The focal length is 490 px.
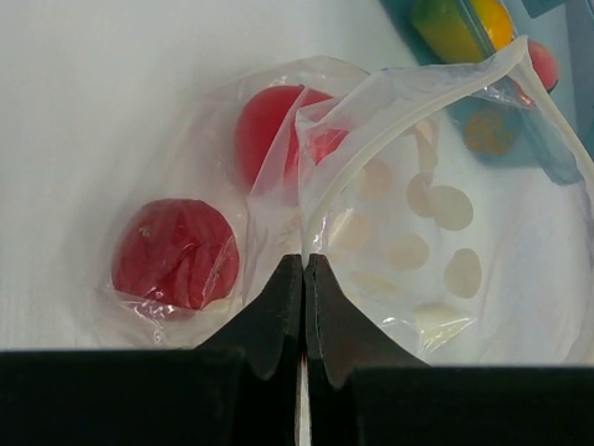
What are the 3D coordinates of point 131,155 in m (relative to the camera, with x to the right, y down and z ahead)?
(-0.097, -0.039, 0.284)

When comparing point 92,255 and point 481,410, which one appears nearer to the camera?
point 481,410

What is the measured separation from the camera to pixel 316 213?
0.101 m

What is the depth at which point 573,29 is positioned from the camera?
0.548 metres

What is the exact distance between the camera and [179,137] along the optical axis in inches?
11.94

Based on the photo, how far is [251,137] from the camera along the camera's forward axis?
0.951ft

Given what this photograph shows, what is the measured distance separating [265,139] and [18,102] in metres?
0.133

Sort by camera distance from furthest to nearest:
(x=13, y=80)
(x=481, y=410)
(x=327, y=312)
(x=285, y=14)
(x=285, y=14) → (x=13, y=80) → (x=327, y=312) → (x=481, y=410)

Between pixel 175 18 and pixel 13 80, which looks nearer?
pixel 13 80

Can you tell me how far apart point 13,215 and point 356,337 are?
221 mm

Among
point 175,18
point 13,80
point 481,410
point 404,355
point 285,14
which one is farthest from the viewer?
point 285,14

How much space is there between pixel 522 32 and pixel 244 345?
2.092 feet

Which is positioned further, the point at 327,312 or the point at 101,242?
the point at 101,242

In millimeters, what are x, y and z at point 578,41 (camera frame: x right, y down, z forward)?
(329, -212, 552)

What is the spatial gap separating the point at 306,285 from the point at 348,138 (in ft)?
0.122

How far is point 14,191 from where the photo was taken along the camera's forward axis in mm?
245

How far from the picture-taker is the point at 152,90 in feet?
0.969

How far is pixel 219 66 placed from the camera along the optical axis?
1.072ft

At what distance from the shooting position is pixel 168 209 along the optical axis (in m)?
0.257

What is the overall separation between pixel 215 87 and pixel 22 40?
11.5 centimetres

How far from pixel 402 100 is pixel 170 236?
16.3 centimetres

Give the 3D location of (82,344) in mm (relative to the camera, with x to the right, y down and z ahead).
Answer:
(-113, 64, 258)

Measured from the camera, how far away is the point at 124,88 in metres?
0.285
